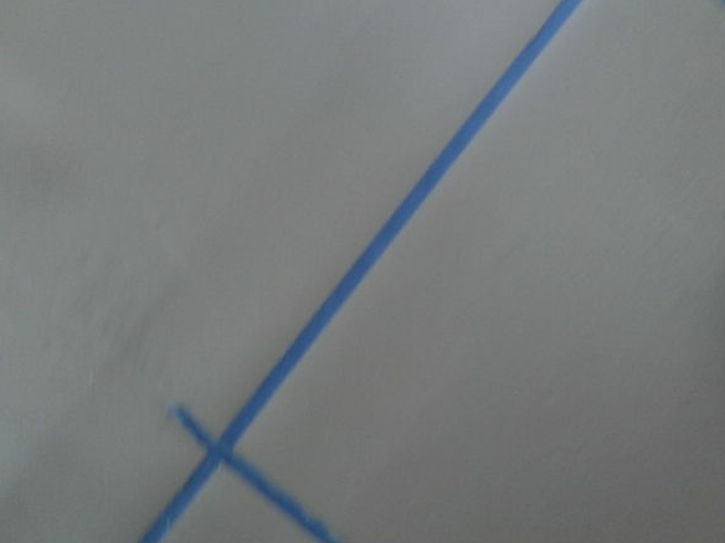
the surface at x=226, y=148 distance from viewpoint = 34.6 cm
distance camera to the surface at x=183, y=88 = 34.9 cm
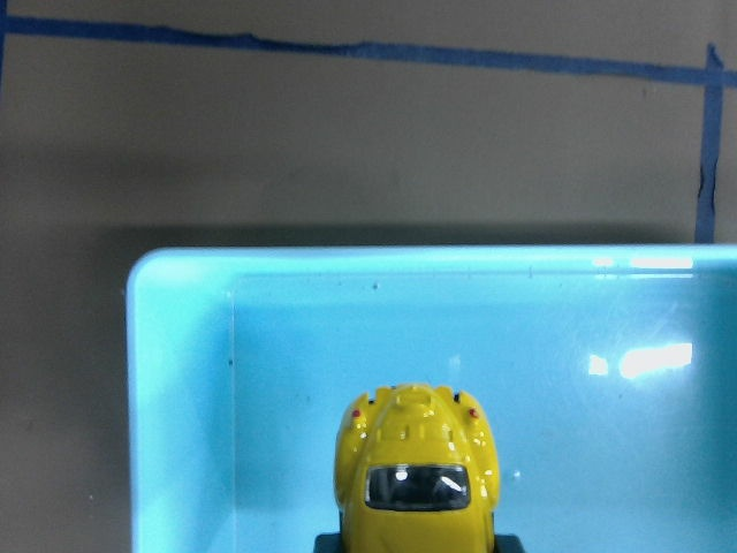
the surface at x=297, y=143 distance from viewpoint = 29.4 cm
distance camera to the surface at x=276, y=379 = 29.2 cm
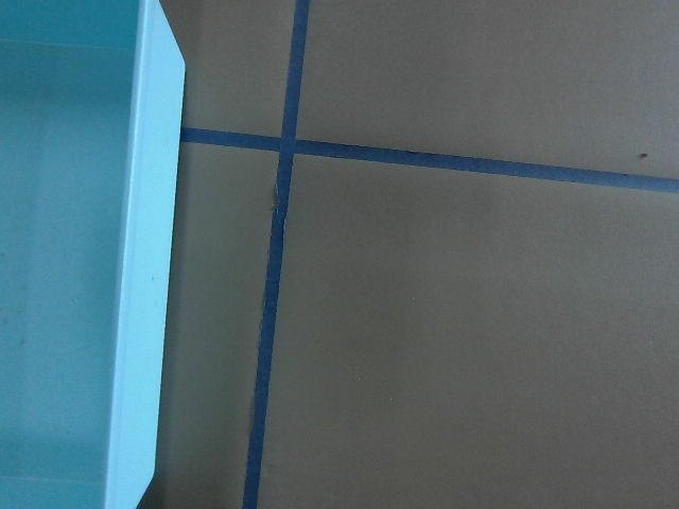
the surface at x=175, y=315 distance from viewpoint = 34.7 cm
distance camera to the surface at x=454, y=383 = 35.4 cm
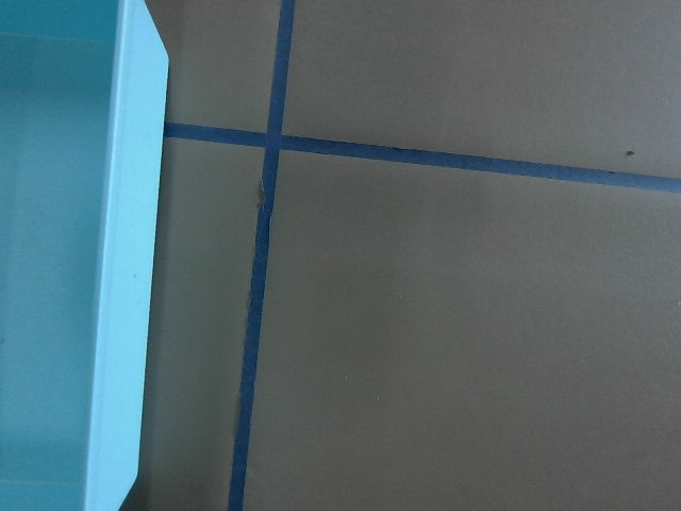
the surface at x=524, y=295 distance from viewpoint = 35.9 cm
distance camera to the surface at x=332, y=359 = 34.9 cm
